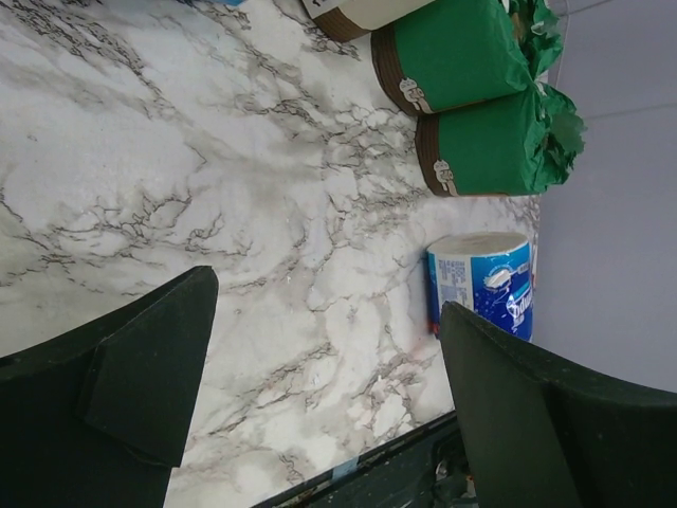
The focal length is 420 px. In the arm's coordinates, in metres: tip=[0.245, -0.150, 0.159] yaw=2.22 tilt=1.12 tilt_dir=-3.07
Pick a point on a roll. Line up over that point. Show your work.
Roll: pixel (480, 270)
Spot straight below the gripper: (147, 288)
Offset right in the picture ≈ 0.297 m
Offset up in the picture ≈ 0.002 m
Picture right, in the arm's axes = (cos(yaw), sin(yaw)) = (cos(2.22), sin(2.22)) = (-0.605, 0.797)
Picture up, in the arm's axes = (-sin(yaw), cos(yaw)) = (-0.797, -0.605)
Move = offset right * picture right + offset up * picture up = 0.297 * (-0.605, 0.797) + 0.002 * (-0.797, -0.605) = (-0.181, 0.235) m
Target = tip + move = (0.245, -0.150) + (-0.181, 0.235) = (0.064, 0.085) m
Length of the move = sqrt((-0.181)^2 + 0.235^2) = 0.297 m
Already lined up (within 0.02 m)? 0.297 >= 0.02, so no
